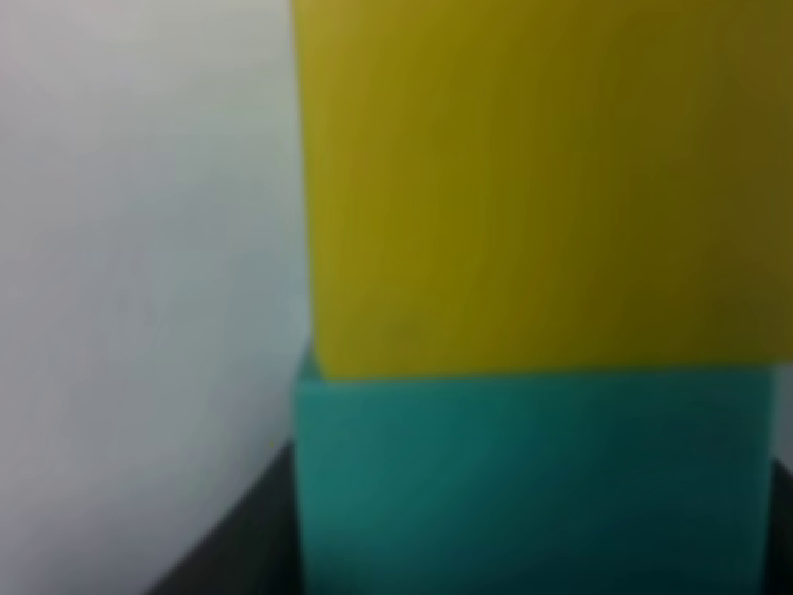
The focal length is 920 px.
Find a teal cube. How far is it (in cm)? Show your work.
Position in the image: (532, 480)
Edge pixels: (295, 479), (768, 482)
Span in pixels = sqrt((768 - 295)**2 + (482 - 479)**2) = 473 px
Actual span ~ 4.4 cm
Depth = focal length * actual span / span in pixels = 920 * 4.4 / 473 = 8.6 cm
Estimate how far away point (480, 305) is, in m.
0.08
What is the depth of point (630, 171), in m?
0.08
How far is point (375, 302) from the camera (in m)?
0.08
